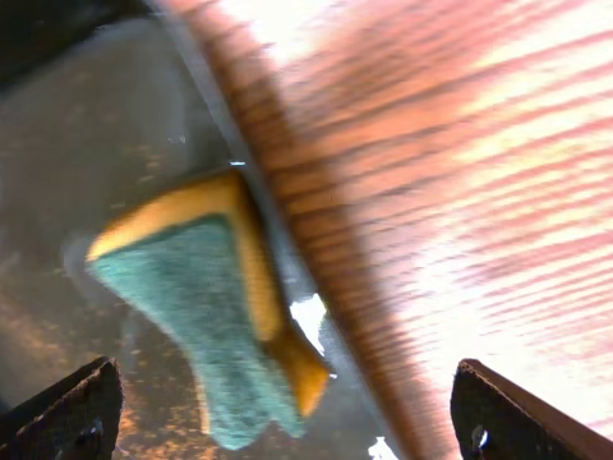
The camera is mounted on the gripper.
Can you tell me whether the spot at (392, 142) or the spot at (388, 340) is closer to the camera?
the spot at (392, 142)
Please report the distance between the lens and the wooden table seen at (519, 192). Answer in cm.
14.2 centimetres
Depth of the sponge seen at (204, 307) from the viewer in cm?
12.9 centimetres
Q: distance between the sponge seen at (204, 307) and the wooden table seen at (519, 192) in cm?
11.0 centimetres
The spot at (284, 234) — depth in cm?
15.0 centimetres
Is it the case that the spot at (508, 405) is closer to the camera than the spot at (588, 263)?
yes
